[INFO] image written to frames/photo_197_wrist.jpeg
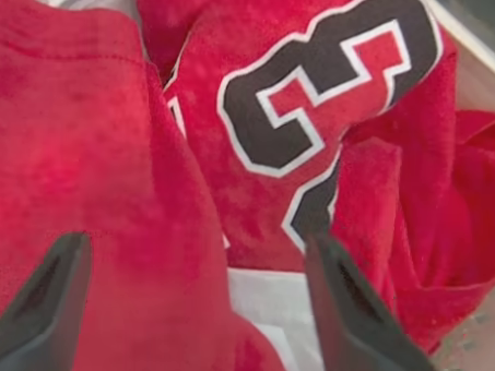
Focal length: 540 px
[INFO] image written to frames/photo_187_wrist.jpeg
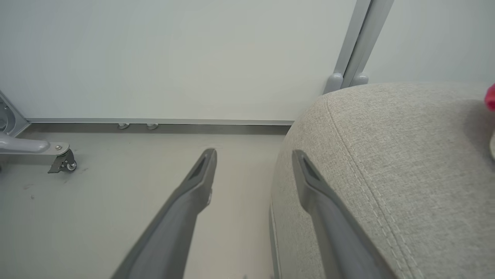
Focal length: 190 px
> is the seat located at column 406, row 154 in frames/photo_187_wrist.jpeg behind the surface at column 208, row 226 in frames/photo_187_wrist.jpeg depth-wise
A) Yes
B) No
B
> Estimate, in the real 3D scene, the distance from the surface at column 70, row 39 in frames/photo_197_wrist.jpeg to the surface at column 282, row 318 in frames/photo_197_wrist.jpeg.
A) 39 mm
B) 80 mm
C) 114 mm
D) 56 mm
C
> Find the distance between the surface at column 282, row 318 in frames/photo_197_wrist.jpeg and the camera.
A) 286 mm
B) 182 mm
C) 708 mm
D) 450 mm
B
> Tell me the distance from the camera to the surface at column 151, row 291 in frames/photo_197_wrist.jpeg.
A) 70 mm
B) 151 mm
B
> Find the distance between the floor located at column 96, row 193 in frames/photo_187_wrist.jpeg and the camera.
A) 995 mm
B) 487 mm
B
